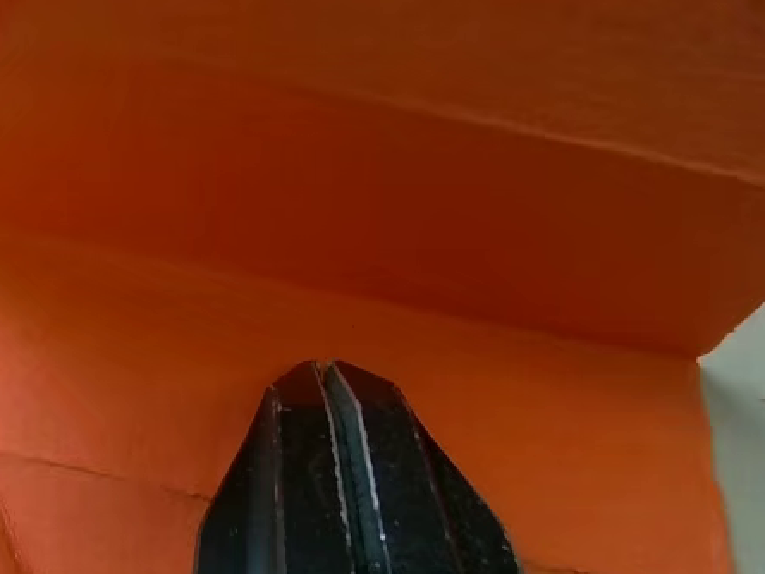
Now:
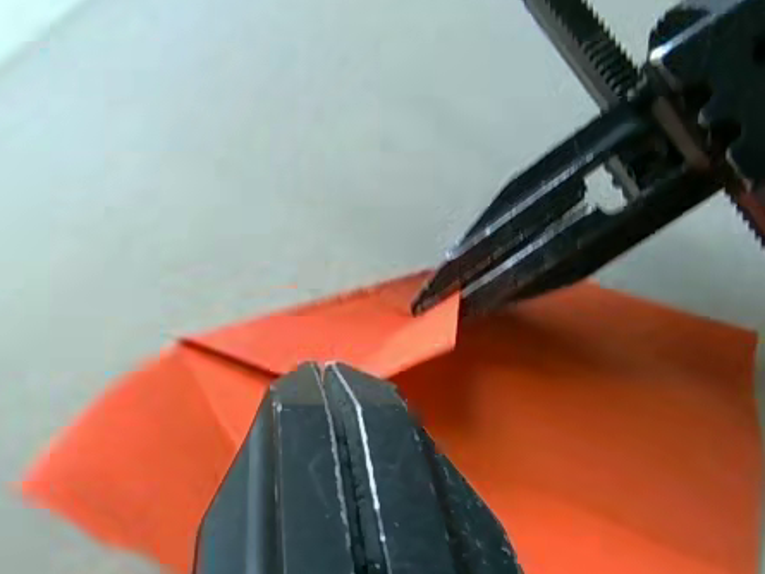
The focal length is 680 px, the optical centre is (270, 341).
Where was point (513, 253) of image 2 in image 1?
moved
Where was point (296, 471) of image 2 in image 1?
on the gripper
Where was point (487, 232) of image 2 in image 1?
moved
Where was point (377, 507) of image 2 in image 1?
on the gripper
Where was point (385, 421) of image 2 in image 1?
on the gripper
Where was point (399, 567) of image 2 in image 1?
on the gripper
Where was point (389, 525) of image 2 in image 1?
on the gripper
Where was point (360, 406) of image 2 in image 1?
on the gripper
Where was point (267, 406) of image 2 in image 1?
on the gripper
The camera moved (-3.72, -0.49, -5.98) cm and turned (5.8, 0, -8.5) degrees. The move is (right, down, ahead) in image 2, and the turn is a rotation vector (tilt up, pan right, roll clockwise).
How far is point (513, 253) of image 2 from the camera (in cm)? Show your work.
In image 1: it moved, so can't triangulate
Estimated depth ≈ 17.1 cm
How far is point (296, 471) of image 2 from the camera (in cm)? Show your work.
In image 1: it moves with the camera, so can't triangulate
Estimated depth ≈ 6.6 cm
